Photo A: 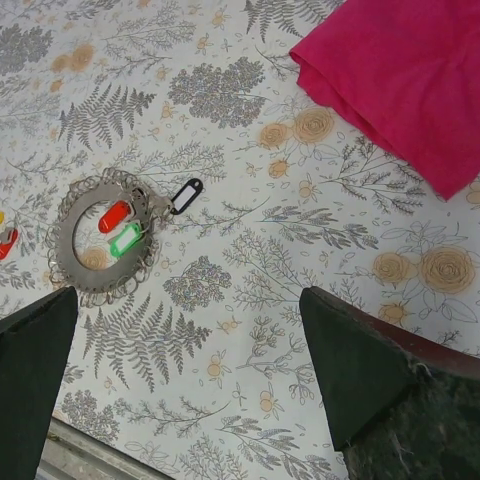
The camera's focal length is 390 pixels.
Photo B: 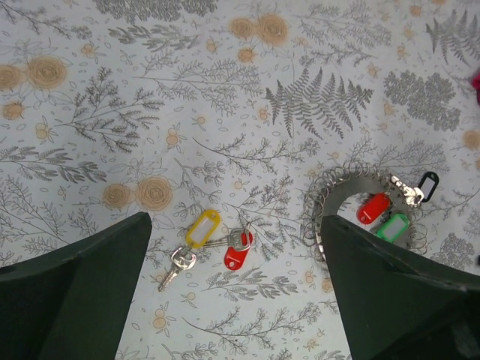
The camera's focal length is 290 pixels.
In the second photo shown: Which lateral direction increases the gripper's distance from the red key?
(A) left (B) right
A
